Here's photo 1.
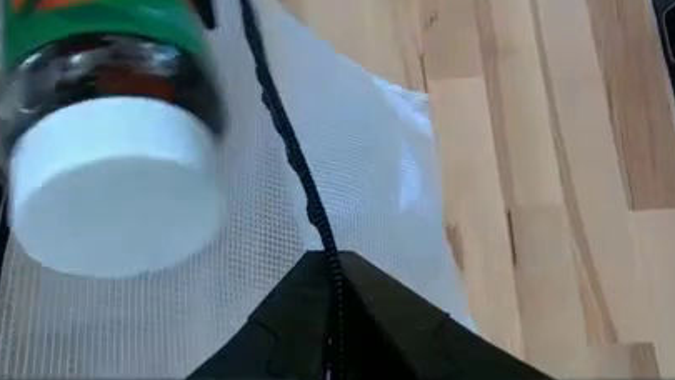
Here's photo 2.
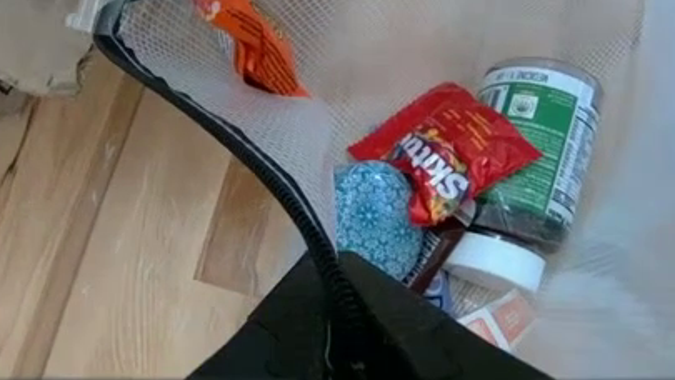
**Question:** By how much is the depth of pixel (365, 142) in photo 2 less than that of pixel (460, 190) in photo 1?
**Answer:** 3.7 in.

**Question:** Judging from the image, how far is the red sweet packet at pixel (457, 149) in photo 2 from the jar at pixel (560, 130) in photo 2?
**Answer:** ~2.0 in.

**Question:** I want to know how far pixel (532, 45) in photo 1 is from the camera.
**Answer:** ~17.0 in.

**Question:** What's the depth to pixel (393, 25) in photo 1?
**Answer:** ~17.0 in.

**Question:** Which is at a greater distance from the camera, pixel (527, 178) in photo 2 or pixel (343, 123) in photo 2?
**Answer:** Pixel (343, 123) in photo 2.

